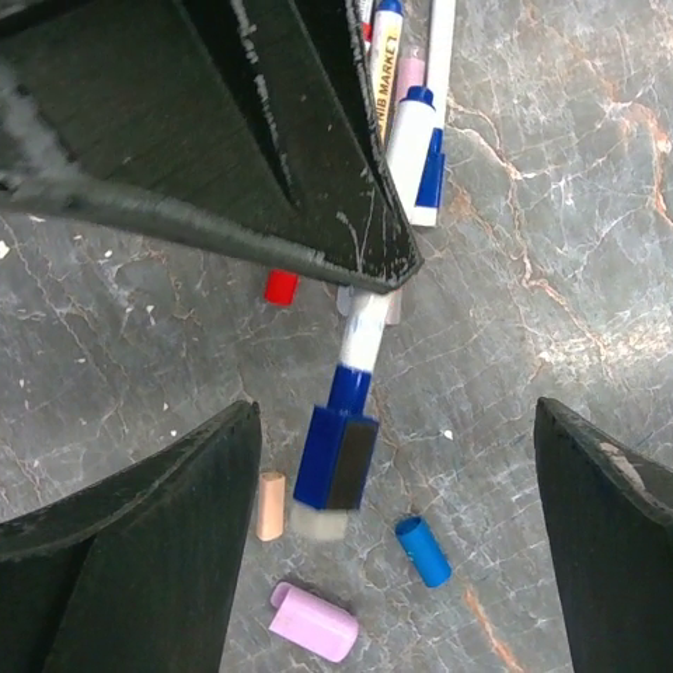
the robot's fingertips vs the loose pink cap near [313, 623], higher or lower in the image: Higher.
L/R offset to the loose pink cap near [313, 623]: 4.1 cm to the left.
